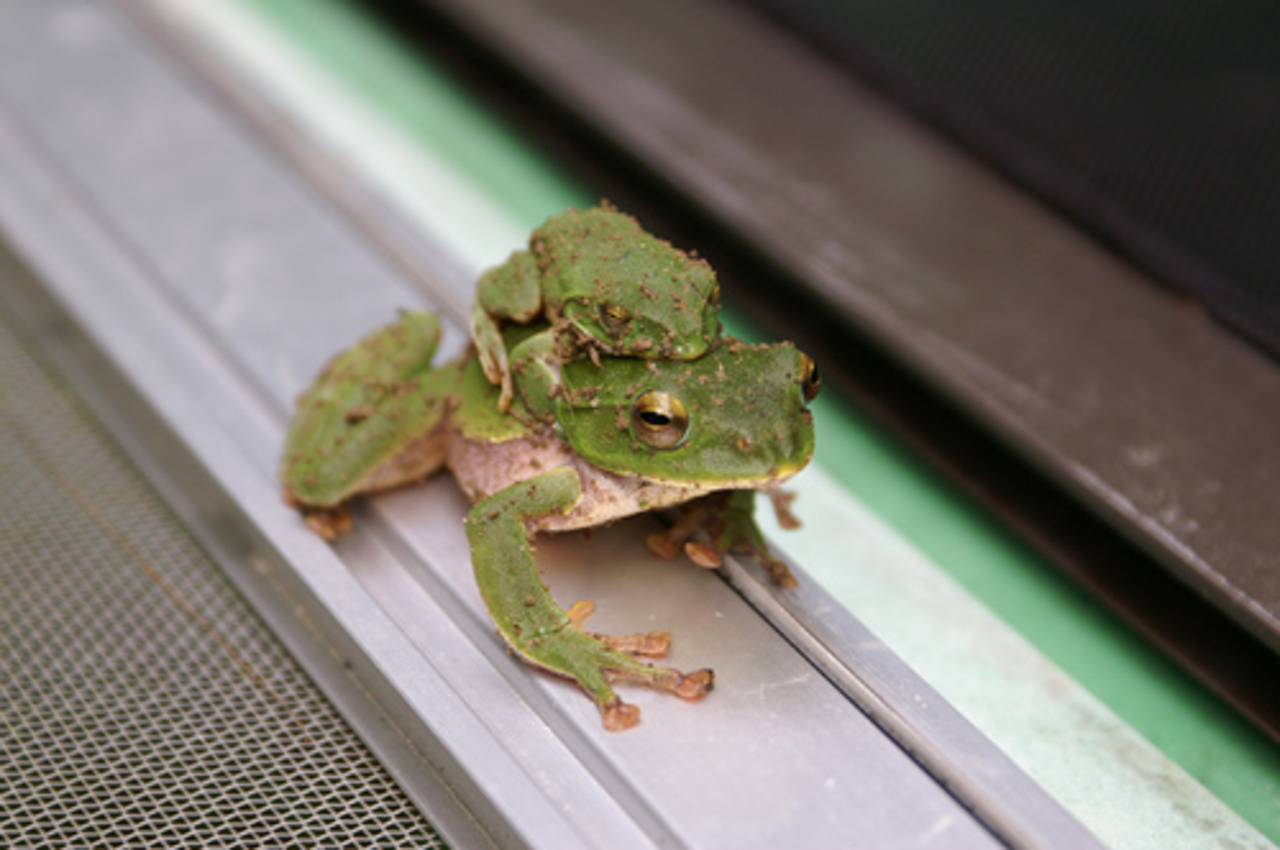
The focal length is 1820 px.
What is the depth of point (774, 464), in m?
0.174
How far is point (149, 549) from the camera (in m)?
0.212
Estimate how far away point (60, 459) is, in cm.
22.3
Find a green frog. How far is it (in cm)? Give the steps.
Location: (559, 467)
Endpoints: (288, 446), (794, 472)
Size in pixels = sqrt((794 - 288)^2 + (472 - 446)^2) = 507 px
True size: about 5.2 cm
Distance = focal length * true size / size in pixels = 1820 * 5.2 / 507 = 18.7 cm
